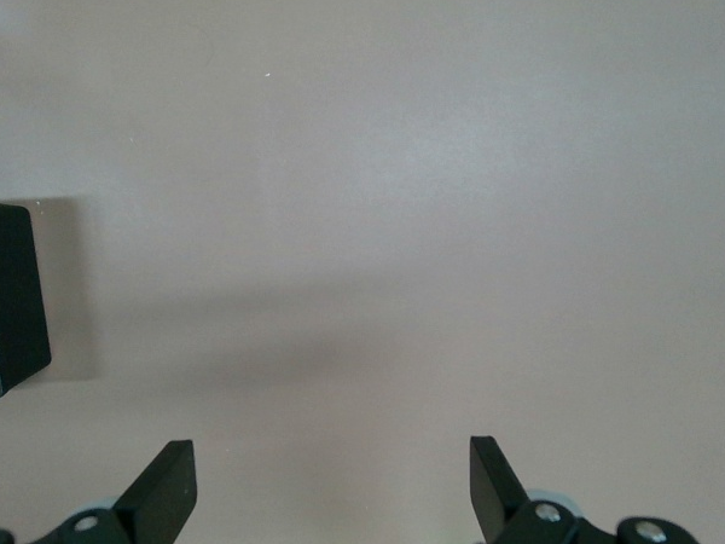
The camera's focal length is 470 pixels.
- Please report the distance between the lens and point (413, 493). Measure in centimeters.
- 66.5 cm.
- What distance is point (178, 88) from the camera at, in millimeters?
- 596 mm.
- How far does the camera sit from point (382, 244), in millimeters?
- 616 mm.
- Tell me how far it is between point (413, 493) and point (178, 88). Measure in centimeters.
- 63.6 cm.
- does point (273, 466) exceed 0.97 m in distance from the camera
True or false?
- False.
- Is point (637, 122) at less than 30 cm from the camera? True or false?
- False.
